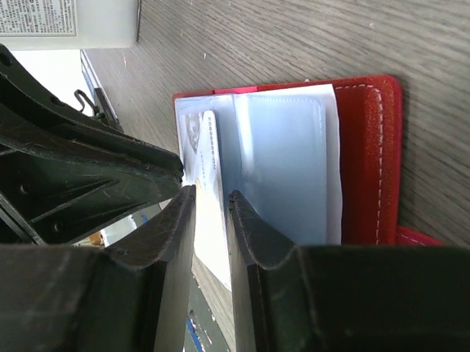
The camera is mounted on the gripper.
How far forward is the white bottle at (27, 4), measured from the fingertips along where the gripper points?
roughly 144 mm
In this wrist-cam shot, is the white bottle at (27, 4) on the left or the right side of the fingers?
left
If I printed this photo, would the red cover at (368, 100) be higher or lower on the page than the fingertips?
higher
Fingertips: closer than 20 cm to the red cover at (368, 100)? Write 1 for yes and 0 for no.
1
